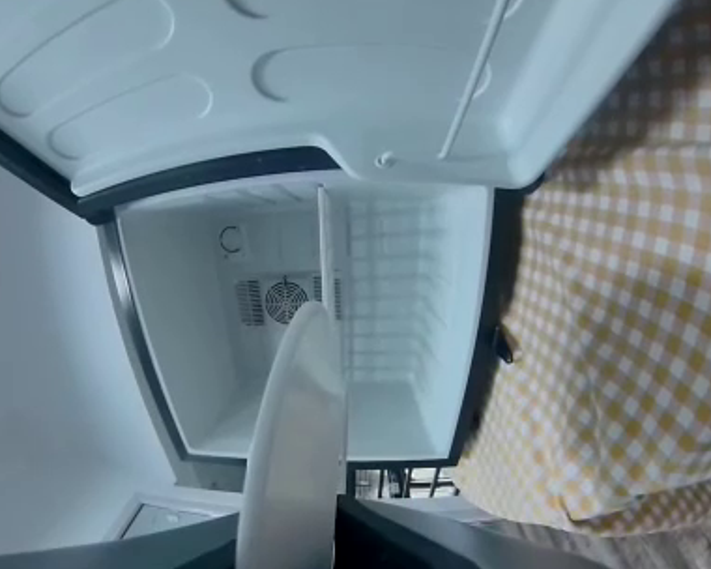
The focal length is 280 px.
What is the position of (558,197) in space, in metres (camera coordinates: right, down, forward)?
(0.187, -0.089, 0.244)

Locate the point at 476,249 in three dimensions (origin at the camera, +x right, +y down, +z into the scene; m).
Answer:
(0.130, -0.041, 0.307)

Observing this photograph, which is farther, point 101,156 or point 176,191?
point 176,191

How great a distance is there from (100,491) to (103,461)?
0.325 meters

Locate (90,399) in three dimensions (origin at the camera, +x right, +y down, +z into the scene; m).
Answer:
(-1.743, 0.647, 1.298)

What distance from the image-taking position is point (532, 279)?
0.928ft

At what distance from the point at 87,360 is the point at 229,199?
1.795 metres

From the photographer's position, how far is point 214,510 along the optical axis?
1.182 metres

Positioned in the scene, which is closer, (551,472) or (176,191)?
(551,472)

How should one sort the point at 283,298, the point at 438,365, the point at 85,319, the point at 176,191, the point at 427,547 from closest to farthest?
the point at 427,547
the point at 176,191
the point at 438,365
the point at 283,298
the point at 85,319

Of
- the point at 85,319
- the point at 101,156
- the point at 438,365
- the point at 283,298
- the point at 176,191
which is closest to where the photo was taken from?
the point at 101,156

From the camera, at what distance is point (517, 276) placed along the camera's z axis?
0.309m

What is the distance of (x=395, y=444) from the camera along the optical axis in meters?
0.377

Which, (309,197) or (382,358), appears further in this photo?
(382,358)

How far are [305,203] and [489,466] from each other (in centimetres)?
48.0

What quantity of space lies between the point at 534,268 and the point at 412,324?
274 millimetres

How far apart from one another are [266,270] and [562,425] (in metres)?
0.474

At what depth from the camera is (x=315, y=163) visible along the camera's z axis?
0.230 meters

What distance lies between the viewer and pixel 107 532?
2.774ft

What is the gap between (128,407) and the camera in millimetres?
1279

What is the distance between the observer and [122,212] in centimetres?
27.2

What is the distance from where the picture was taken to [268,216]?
476mm

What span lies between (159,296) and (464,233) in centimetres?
39.3
